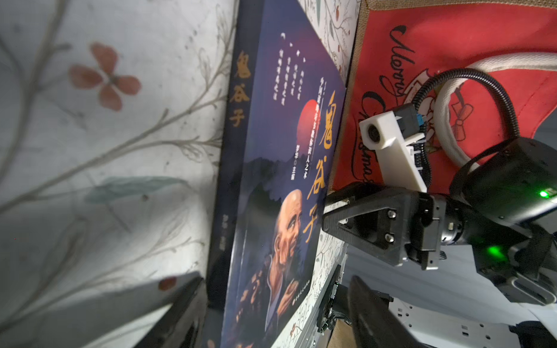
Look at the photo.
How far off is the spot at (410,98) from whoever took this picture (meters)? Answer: 0.252m
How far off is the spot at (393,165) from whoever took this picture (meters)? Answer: 0.206m
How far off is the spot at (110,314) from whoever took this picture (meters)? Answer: 0.062m
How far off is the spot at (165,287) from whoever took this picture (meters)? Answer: 0.078m
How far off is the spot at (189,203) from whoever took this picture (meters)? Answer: 0.081m
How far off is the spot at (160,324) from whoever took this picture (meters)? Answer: 0.067m
